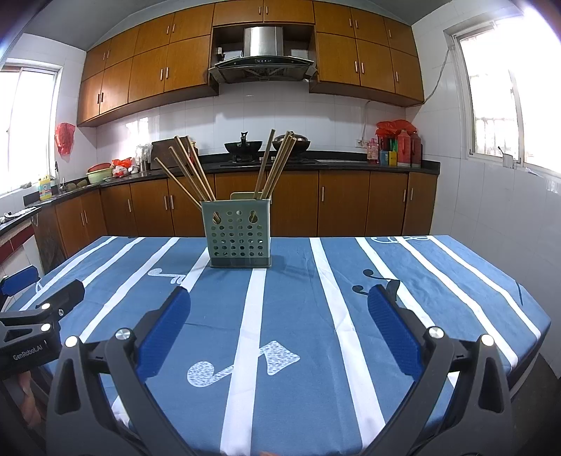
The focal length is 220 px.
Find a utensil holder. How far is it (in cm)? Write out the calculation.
Location: (238, 241)
Edge pixels: (235, 193), (237, 267)
Size in the image = √((237 − 235)² + (267 − 193)²) = 74 px
Physical size ≈ 15.4 cm
Distance from the camera = focal length × physical size ÷ size in the image = 220 × 15.4 ÷ 74 = 45.8 cm
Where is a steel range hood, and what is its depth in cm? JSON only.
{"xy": [263, 60], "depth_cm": 130.4}
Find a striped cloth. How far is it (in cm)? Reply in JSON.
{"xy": [326, 383], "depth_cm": 18.8}
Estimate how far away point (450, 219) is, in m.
1.452
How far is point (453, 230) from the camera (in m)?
1.419
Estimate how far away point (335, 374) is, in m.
0.200
